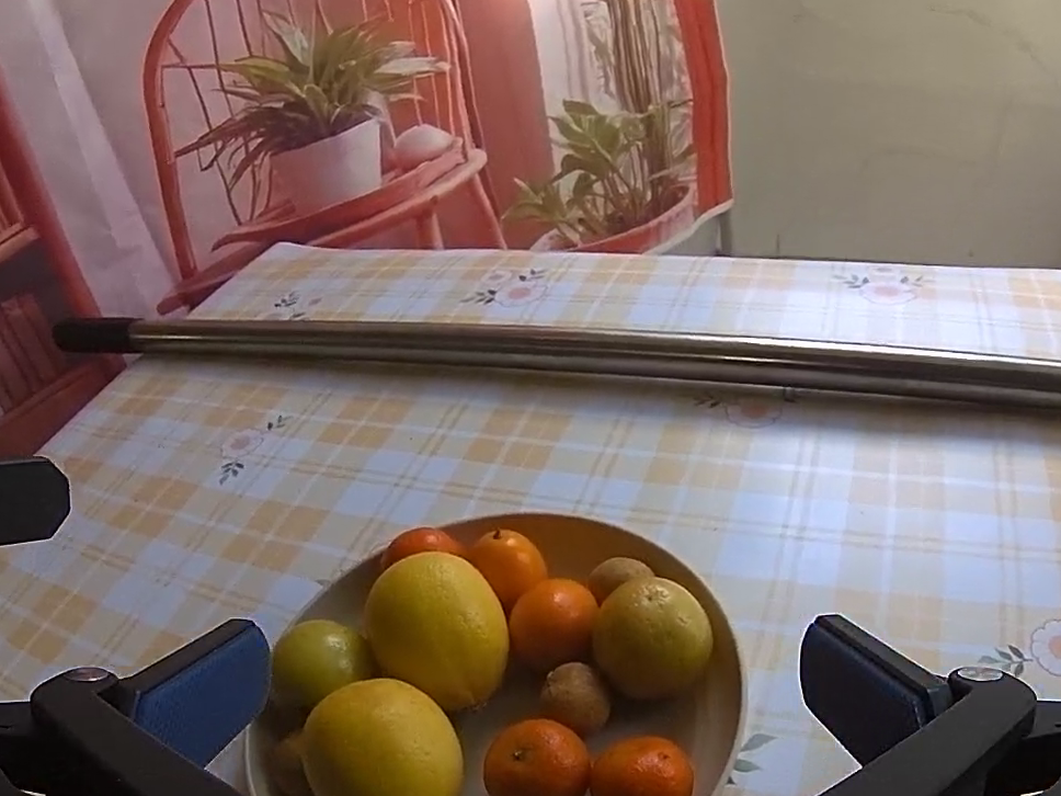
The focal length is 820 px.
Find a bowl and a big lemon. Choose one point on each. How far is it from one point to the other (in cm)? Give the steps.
Bowl: pixel (703, 720), depth ≈ 29.0 cm
Big lemon: pixel (435, 622), depth ≈ 29.6 cm
Gap across the image ≈ 10.7 cm
Depth gap = 29.6 − 29.0 = 0.6 cm
Distance = √(gap across the image² + depth gap²) = √(10.7² + 0.6²) = 10.7 cm
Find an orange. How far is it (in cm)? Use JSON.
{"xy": [538, 765], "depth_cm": 26.2}
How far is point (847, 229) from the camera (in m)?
1.466
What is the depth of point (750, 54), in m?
1.327
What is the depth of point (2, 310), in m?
0.714
